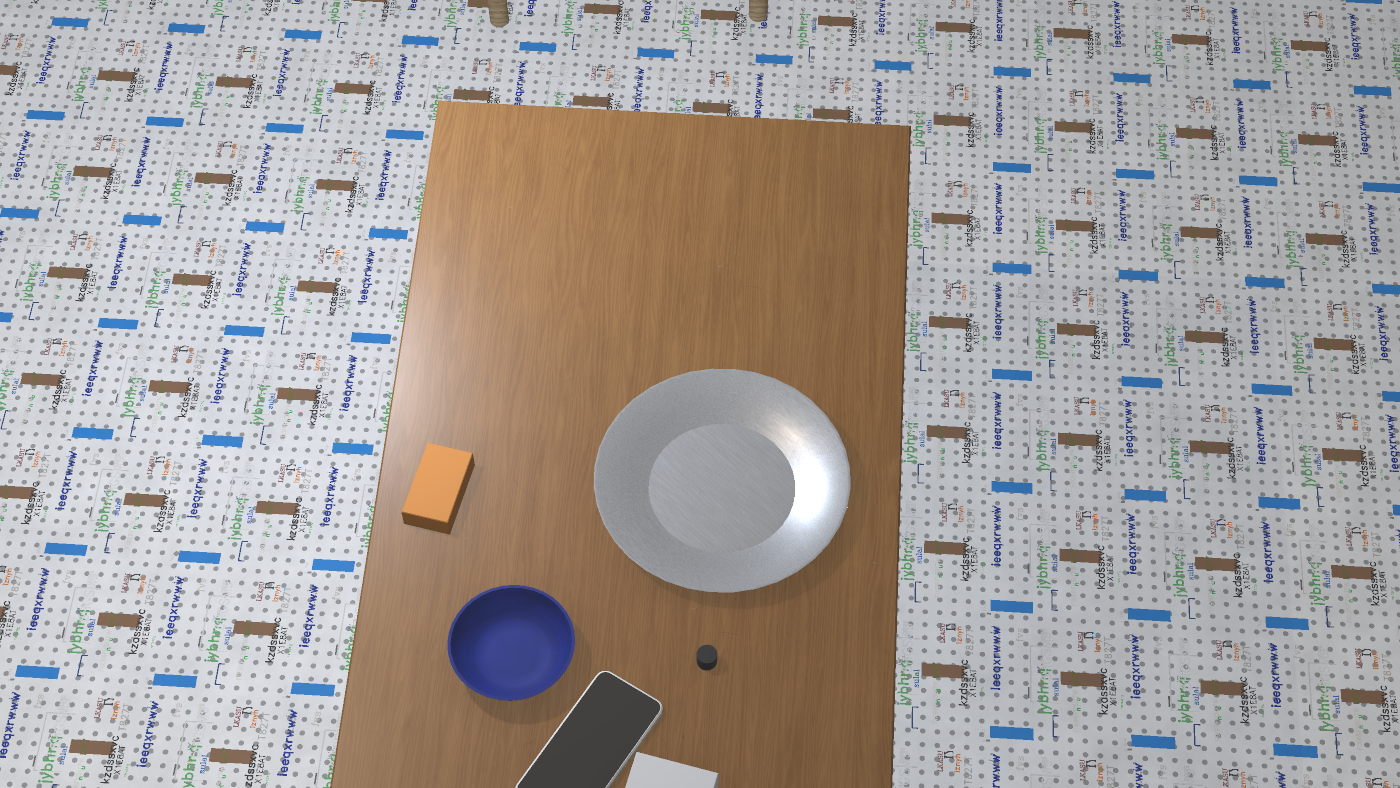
Q: Estimate the bowl located at (x=511, y=642)'s real width, not how big it looks in the image.
A: Approximately 0.12 meters.
Q: Give me the width of the plate located at (x=722, y=480), please.
A: Approximately 0.25 meters.
Q: How much is the distance from the block located at (x=438, y=488) to the bowl located at (x=511, y=642)?
A: Approximately 0.17 meters.
Q: I want to know how far the cap located at (x=706, y=657) is from the plate located at (x=722, y=480).
A: Approximately 0.20 meters.
